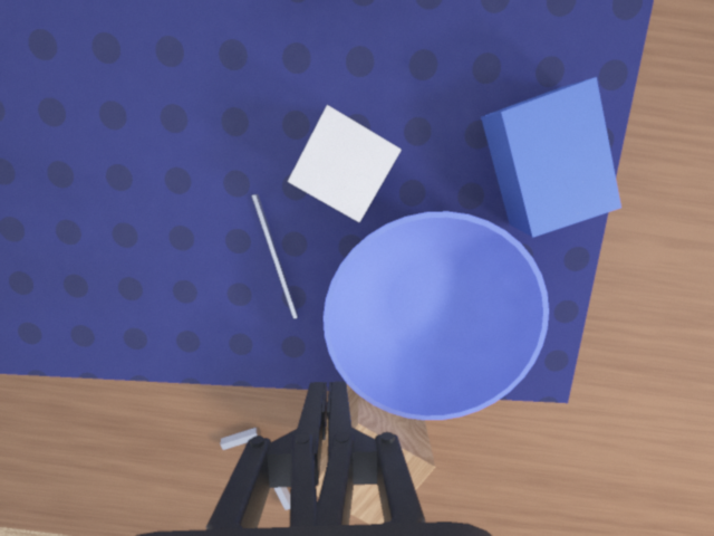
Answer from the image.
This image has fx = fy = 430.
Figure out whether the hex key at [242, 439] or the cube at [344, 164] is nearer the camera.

The cube

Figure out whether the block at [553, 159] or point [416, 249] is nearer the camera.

The block at [553, 159]

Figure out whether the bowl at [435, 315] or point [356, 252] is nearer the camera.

Point [356, 252]

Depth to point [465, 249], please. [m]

0.264 m

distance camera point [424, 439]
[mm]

260 mm

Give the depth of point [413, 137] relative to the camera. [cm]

25.5 cm

